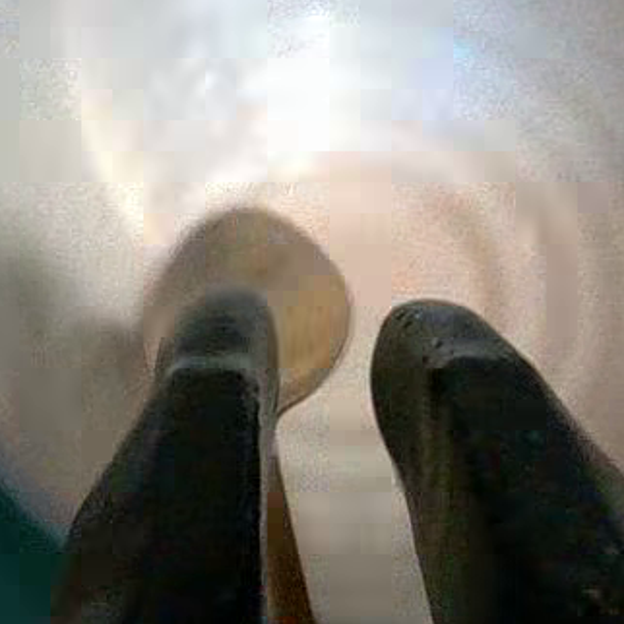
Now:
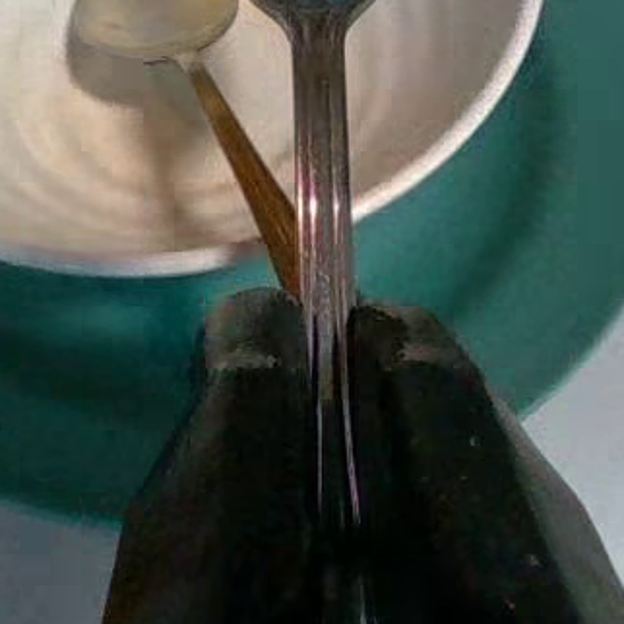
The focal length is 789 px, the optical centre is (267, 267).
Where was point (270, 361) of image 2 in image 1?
on the gripper
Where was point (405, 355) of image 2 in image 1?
on the gripper
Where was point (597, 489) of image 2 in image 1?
out of view
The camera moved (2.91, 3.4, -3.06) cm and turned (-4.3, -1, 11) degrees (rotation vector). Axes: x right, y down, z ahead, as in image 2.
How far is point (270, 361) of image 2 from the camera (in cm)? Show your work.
Match in image 1: it moves with the camera, so can't triangulate
Estimated depth ≈ 7.6 cm
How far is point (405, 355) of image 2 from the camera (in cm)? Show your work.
Match in image 1: it moves with the camera, so can't triangulate
Estimated depth ≈ 7.7 cm
